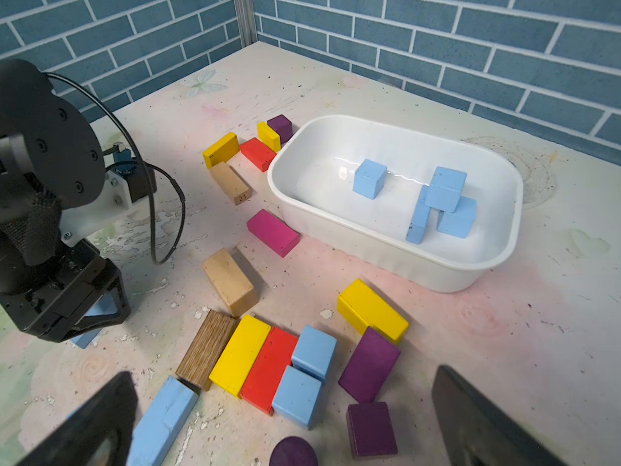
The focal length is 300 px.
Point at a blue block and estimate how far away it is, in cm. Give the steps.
Pixel: (314, 346)
Edges: (296, 345), (330, 360)
Apparent size = √((330 − 296)² + (360 − 345)²) = 37 px
Real size ≈ 2.9 cm
Distance = focal length × real size ÷ apparent size = 300 × 2.9 ÷ 37 = 23.5 cm
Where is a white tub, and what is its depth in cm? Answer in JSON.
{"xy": [312, 187], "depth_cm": 41.4}
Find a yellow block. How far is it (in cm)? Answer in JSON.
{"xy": [362, 305], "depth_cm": 27.1}
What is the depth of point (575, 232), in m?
0.331
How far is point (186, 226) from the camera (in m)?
0.390
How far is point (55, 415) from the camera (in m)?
0.263
